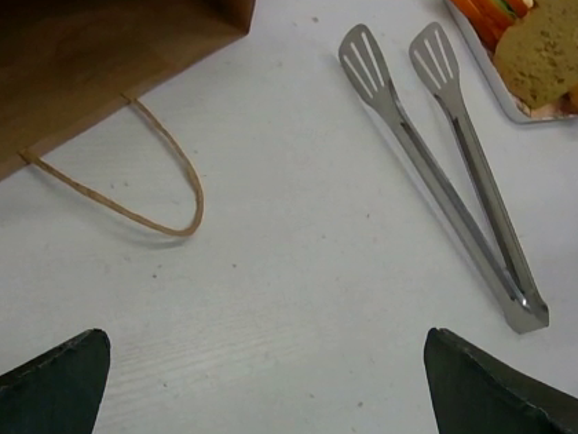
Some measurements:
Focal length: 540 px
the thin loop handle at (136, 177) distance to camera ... 13 inches
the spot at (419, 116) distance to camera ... 18 inches
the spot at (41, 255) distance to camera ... 11 inches
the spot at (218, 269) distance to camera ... 12 inches
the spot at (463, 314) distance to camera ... 15 inches
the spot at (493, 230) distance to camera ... 17 inches
